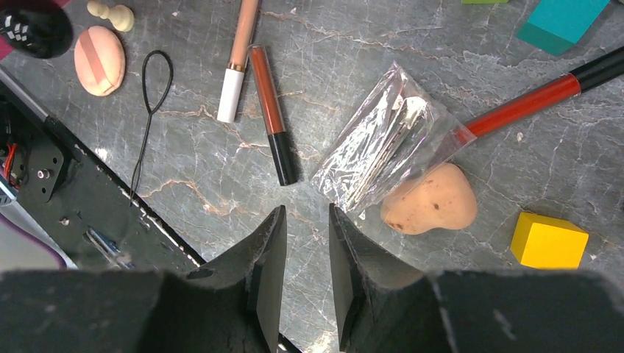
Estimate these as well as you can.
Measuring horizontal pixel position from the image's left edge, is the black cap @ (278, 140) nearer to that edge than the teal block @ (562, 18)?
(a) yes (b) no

(a) yes

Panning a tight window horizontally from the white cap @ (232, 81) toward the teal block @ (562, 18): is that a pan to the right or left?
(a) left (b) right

(b) right

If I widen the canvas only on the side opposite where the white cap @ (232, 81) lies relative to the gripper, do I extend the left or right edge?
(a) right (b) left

(a) right

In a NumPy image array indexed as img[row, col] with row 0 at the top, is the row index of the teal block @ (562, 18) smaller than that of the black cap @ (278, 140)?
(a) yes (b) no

(a) yes

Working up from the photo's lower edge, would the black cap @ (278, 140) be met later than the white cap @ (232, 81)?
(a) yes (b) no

(b) no

